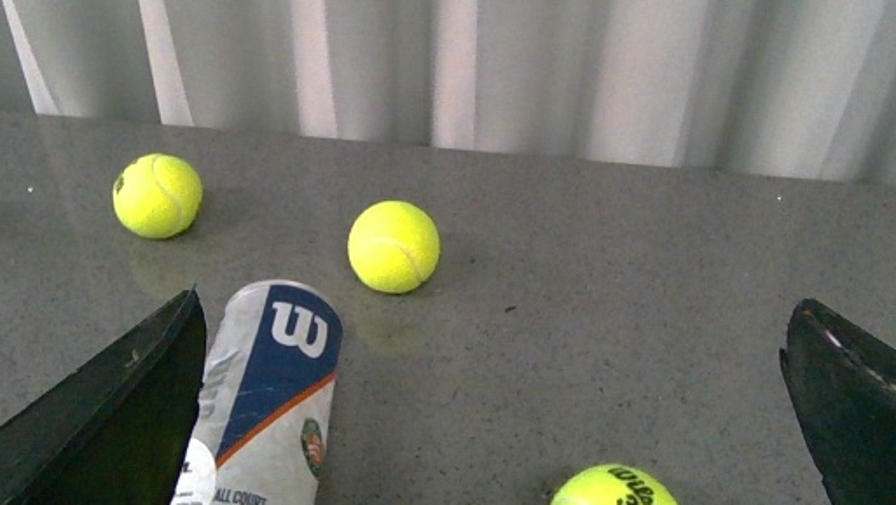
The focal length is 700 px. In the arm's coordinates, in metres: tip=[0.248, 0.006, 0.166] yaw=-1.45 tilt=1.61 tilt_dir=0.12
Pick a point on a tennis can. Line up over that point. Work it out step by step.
Tennis can: pixel (266, 423)
Going straight down, the gripper lands: below the image
Gap right in the image ≈ -0.090 m
Gap up in the image ≈ 0.160 m
Image right, in the arm's axes = (cos(yaw), sin(yaw)) = (cos(-1.45), sin(-1.45)) = (0.121, -0.993)
Image up, in the arm's axes = (-sin(yaw), cos(yaw)) = (0.993, 0.121)
Move = gap right × image right + gap up × image up = -0.090 × (0.121, -0.993) + 0.160 × (0.993, 0.121) = (0.148, 0.109) m
New position = tip + move = (0.248, 0.006) + (0.148, 0.109) = (0.396, 0.115) m
Length of the move = √(0.148² + 0.109²) = 0.184 m
Lined up to begin with (within 0.02 m)? 0.184 ≥ 0.02, so no
